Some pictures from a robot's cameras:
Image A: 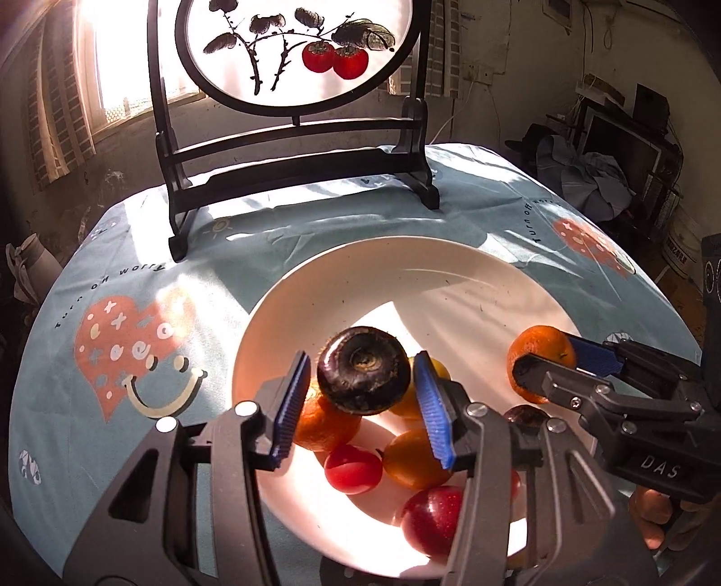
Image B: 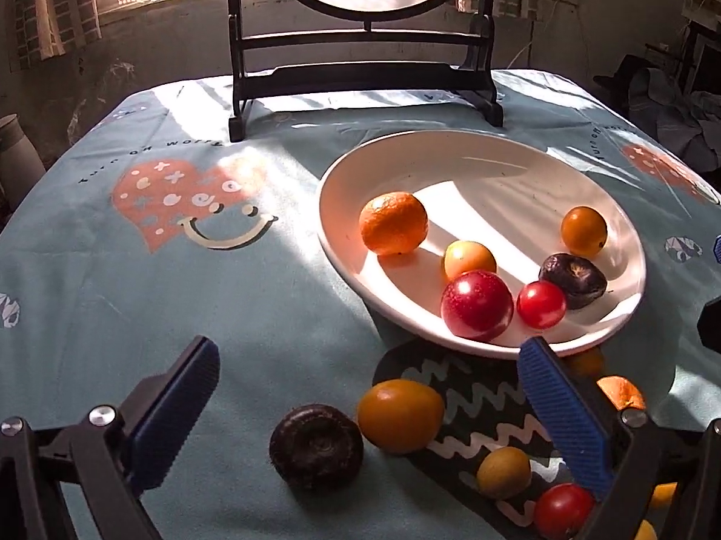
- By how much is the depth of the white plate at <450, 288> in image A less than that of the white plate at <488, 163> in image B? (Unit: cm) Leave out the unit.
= 11.6
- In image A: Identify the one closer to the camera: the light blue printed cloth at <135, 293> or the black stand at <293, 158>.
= light blue printed cloth
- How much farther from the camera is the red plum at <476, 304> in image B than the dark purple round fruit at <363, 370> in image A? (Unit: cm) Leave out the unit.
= 7.4
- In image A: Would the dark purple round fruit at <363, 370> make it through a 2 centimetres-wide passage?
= Nope
